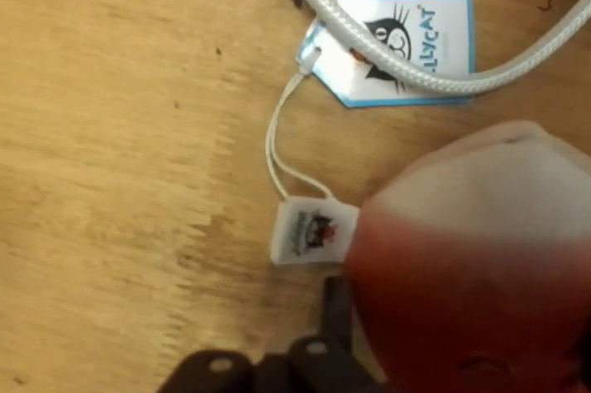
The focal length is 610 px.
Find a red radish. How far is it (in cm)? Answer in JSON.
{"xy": [504, 231], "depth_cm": 14.3}
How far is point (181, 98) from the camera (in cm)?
18.3
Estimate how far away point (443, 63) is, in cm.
18.2
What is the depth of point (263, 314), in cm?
18.9
